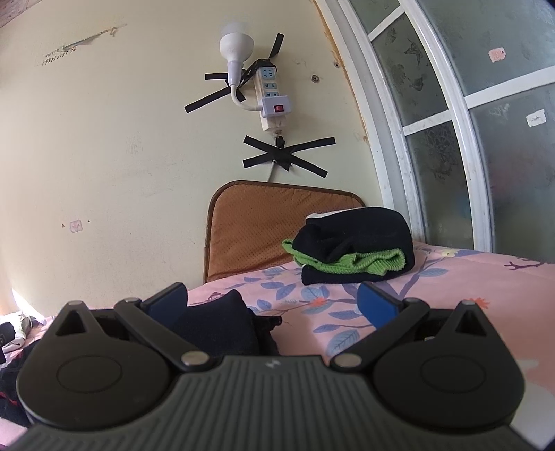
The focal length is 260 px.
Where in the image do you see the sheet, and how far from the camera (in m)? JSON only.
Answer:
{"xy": [330, 312], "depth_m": 0.285}

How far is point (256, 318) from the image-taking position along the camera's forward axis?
239mm

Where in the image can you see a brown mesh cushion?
(256, 228)

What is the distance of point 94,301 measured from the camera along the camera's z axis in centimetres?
48.1

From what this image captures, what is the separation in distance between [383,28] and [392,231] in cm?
52.8

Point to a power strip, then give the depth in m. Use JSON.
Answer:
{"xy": [271, 97], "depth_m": 0.498}

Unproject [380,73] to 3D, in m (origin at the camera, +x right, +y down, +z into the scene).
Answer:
(0.282, -0.385, 0.544)

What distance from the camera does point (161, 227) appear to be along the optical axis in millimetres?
519

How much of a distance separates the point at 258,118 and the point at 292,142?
96mm

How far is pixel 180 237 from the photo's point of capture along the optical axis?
52.9 centimetres

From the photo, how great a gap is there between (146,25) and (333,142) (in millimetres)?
601

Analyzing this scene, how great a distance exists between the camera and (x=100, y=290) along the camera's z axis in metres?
0.49

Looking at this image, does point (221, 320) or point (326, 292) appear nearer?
point (221, 320)

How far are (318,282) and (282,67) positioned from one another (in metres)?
0.53

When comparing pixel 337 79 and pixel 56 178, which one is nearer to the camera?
pixel 56 178

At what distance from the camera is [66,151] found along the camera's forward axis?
451 millimetres

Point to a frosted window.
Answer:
[468, 121]

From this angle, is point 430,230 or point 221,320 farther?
point 430,230

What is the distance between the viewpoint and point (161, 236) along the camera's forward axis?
0.52m

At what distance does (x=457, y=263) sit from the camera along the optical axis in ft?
0.97

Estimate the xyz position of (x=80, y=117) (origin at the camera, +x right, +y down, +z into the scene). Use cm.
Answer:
(-45.4, -25.2, 45.5)
